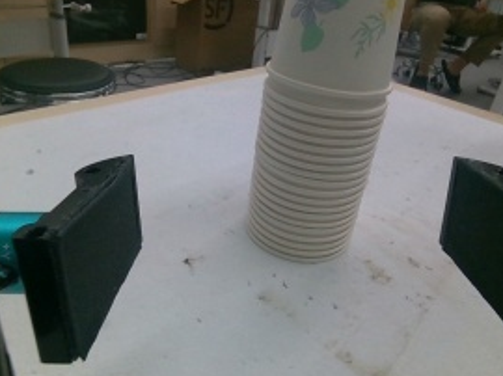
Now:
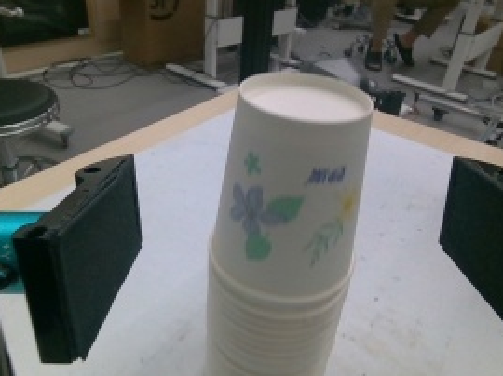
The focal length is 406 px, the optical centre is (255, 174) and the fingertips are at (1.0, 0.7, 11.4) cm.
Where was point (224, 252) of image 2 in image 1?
[283, 54]
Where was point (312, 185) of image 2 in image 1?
out of view
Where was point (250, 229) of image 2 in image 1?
[307, 20]
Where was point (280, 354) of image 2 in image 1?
[320, 157]
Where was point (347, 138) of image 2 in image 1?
out of view
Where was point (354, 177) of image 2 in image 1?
out of view
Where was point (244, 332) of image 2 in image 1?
[292, 134]
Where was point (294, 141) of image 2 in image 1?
out of view
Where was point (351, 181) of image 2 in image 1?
out of view
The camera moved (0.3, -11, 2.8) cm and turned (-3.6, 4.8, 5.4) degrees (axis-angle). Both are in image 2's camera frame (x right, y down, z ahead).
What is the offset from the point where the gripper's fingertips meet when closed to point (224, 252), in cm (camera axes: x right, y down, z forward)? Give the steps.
In image 1: (283, 54)
Lens distortion: small
Without the rotation = (283, 54) rotated by (3.6, -4.8, -5.4) degrees = (236, 25)
Shift in y = 25 − 252 = -227 px
Pixels from centre = 25 − 174 = -149 px
Depth = (focal length × move down − pixels from centre × move ahead) ÷ shift = (406 × (-11) − (-149) × 2.8) ÷ (-227) = (-4466 − (-417.2)) ÷ (-227) = -4048.8 ÷ (-227) = 17.8 cm
Right of the camera = (x − centre x) × depth ÷ focal length = (224 − 255) × 17.8 ÷ 406 = -1.4 cm
Down from the camera = (y − centre y) × depth ÷ focal length = (252 − 174) × 17.8 ÷ 406 = 3.4 cm
Offset = (right, down, depth) − fingertips = (-1.4, 3.4, 17.8) − (1.0, 0.7, 11.4) = (-2.4, 2.7, 6.4) cm
Between the fingers? no
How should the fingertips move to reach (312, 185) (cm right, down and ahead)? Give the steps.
In image 1: out of view, so can't triangulate
Estimated depth ≈ 14.9 cm
Right of the camera = (x − centre x) × depth ÷ focal length = (312 − 255) × 14.9 ÷ 406 = 2.1 cm
Down from the camera = (y − centre y) × depth ÷ focal length = (185 − 174) × 14.9 ÷ 406 = 0.4 cm
Offset = (right, down, depth) − fingertips = (2.1, 0.4, 14.9) − (1.0, 0.7, 11.4) = (1.1, -0.3, 3.5) cm
Between the fingers? no
